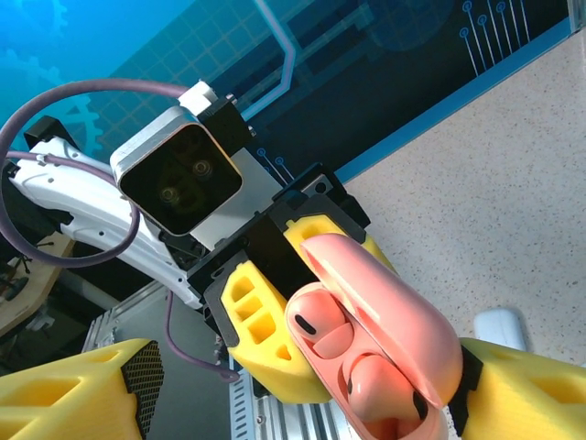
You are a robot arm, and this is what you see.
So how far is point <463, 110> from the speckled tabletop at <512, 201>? ~25.8 centimetres
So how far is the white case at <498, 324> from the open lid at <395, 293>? ~36.2 centimetres
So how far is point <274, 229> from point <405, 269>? ~38.1 centimetres
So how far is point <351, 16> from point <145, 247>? ~51.6 centimetres
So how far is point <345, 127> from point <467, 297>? ~43.2 centimetres
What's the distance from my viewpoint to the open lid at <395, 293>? ~8.4 centimetres
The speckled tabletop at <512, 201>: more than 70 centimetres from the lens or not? no
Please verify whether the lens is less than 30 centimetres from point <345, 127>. no
